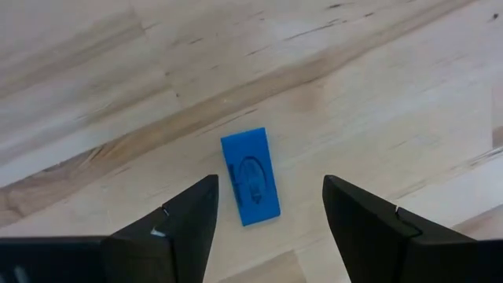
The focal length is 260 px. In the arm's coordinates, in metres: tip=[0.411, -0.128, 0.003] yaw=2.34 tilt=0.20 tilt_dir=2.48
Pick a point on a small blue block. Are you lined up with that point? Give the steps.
Small blue block: pixel (245, 148)
Where the gripper would land: (271, 178)
Error right in the picture ≈ -0.012 m
Error up in the picture ≈ 0.015 m
Picture right, in the arm's axes = (cos(yaw), sin(yaw)) = (cos(2.34), sin(2.34)) = (-0.696, 0.718)
Picture up, in the arm's axes = (-sin(yaw), cos(yaw)) = (-0.718, -0.696)
Move = error right * picture right + error up * picture up = -0.012 * (-0.696, 0.718) + 0.015 * (-0.718, -0.696) = (-0.002, -0.019) m
Target = tip + move = (0.411, -0.128) + (-0.002, -0.019) = (0.409, -0.147) m
Distance to move = sqrt((-0.002)^2 + (-0.019)^2) = 0.019 m
Lined up (within 0.02 m)? 0.019 < 0.02, so yes
